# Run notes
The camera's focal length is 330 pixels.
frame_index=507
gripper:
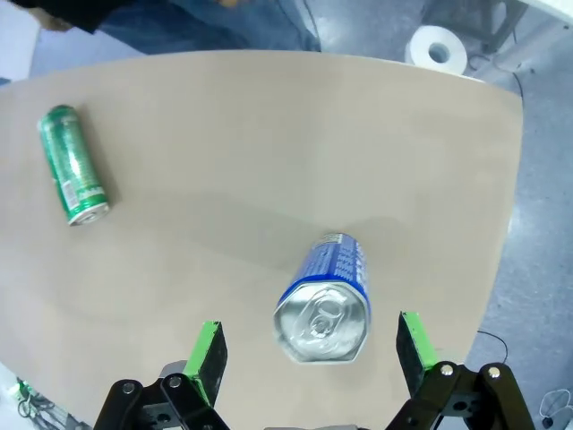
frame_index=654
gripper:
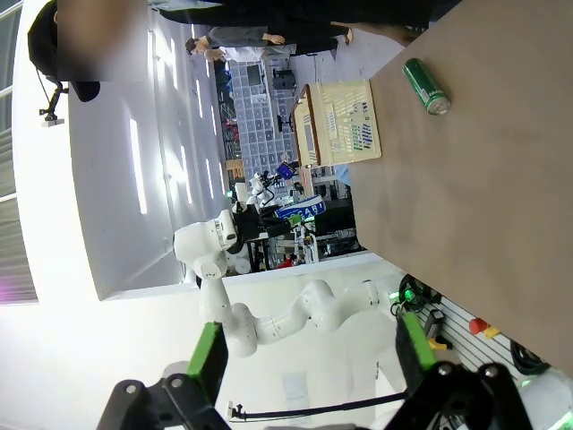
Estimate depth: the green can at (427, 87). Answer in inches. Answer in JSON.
{"answer_in": 21.3}
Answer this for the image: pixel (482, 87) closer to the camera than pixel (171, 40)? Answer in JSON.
{"answer": true}
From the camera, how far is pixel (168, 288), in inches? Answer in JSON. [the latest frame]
{"answer_in": 81.7}
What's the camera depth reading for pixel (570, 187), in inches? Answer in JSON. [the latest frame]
{"answer_in": 11.5}
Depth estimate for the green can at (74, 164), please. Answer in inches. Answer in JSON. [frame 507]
{"answer_in": 11.1}
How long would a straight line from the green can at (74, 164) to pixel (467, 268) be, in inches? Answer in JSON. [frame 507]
{"answer_in": 15.5}
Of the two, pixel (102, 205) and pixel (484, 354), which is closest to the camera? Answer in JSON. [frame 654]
{"answer": "pixel (484, 354)"}
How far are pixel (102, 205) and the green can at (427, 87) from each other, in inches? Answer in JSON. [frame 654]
{"answer_in": 102.9}
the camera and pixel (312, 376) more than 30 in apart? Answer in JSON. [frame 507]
{"answer": false}
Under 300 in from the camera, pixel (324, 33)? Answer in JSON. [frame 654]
{"answer": true}
